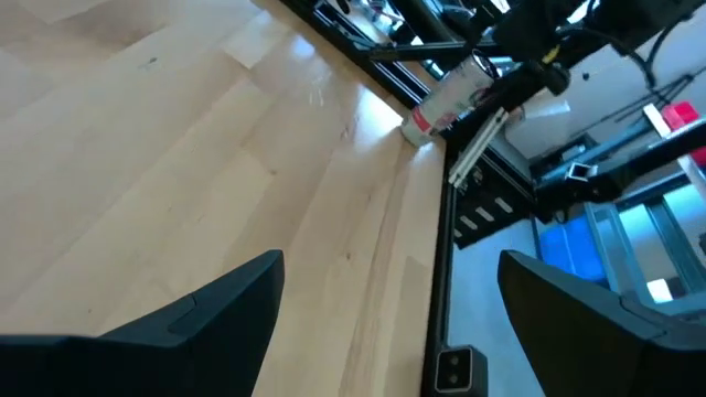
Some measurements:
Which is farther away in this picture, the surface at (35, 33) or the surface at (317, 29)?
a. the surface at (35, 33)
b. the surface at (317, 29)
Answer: b. the surface at (317, 29)
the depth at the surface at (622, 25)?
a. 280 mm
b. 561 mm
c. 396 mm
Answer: c. 396 mm
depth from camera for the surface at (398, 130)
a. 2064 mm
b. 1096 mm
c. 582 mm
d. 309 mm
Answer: c. 582 mm
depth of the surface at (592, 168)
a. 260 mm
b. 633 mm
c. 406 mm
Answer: b. 633 mm
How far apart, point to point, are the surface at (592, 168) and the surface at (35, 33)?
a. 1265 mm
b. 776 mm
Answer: b. 776 mm
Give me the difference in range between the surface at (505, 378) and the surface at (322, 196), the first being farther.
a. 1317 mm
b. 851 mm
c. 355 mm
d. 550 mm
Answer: a. 1317 mm
